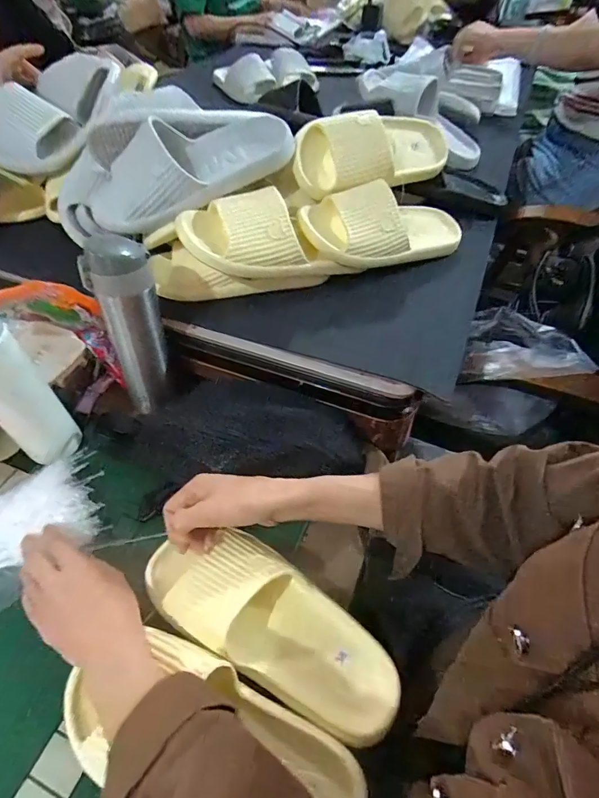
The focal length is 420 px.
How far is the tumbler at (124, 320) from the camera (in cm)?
51.2
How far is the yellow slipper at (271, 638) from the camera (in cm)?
38.6
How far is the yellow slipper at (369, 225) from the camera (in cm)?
57.4
